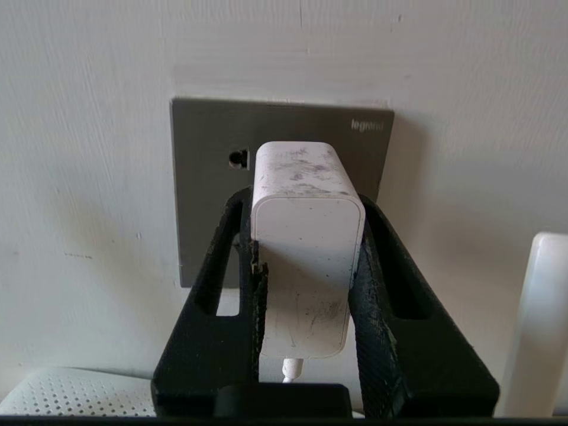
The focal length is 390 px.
Estimate the camera's range to the spot at (292,58).

15.6 centimeters

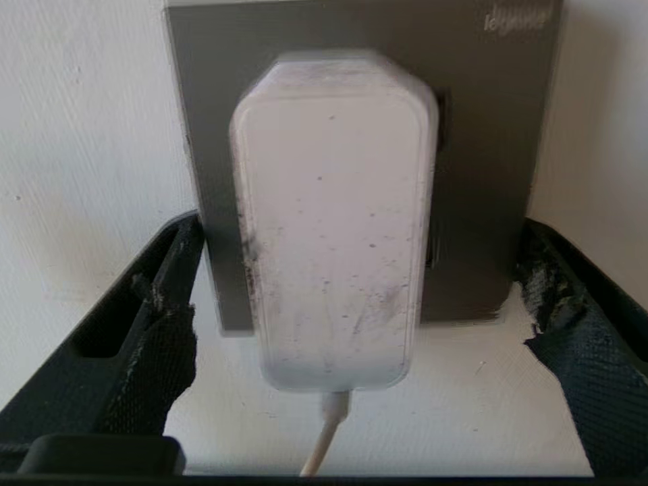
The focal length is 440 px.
Estimate the camera's range to the wall socket at (484,168).

11.2 centimeters

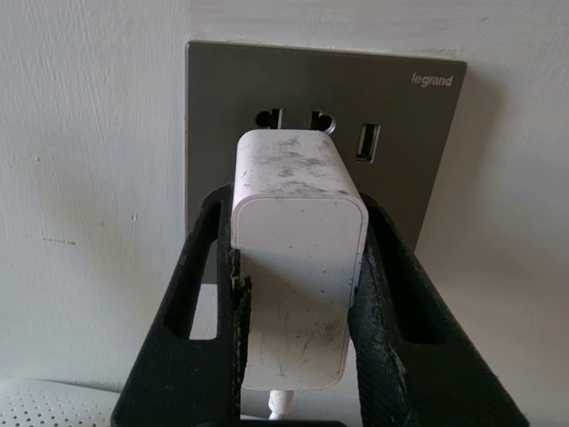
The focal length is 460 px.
Estimate the camera's range to the adapter at (296,259).

10.4 centimeters

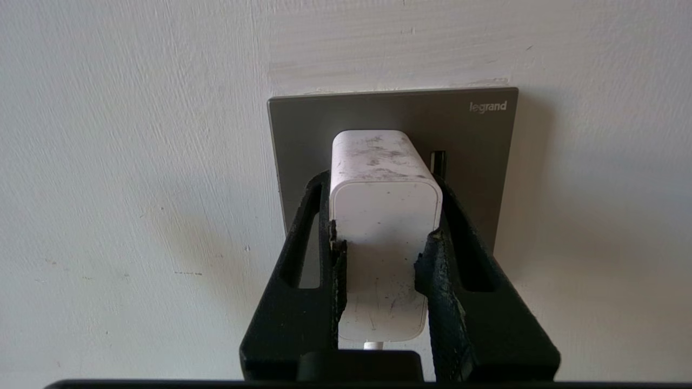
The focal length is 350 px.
Estimate the camera's range to the dark grey wall socket at (475,141).

13.3 centimeters

